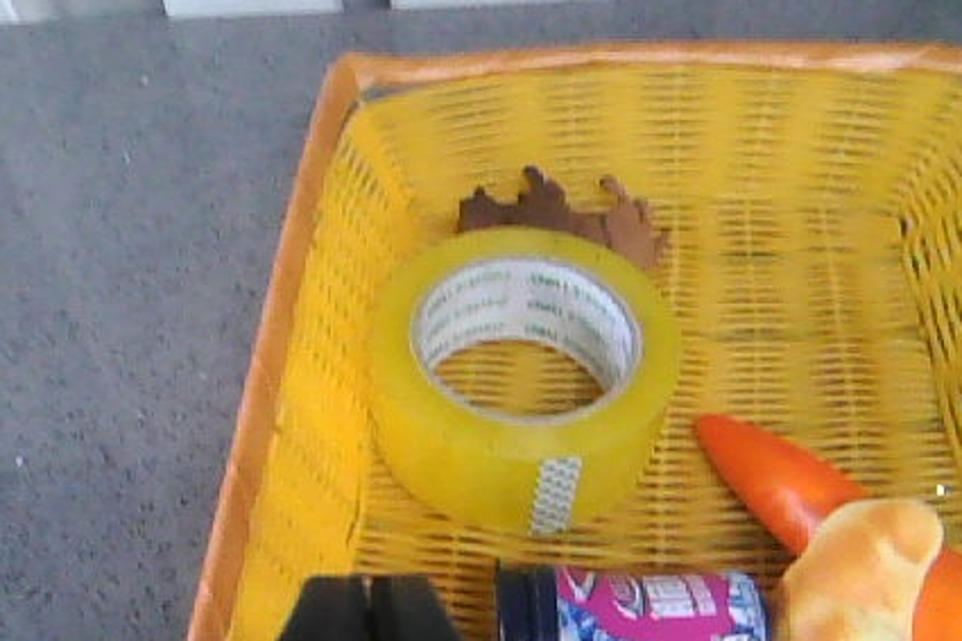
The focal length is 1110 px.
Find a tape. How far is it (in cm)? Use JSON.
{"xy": [517, 474], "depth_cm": 37.4}
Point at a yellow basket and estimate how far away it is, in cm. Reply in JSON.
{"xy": [879, 275], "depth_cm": 46.5}
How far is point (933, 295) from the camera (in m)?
0.440
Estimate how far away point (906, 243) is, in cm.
46.6
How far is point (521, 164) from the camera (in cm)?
50.1
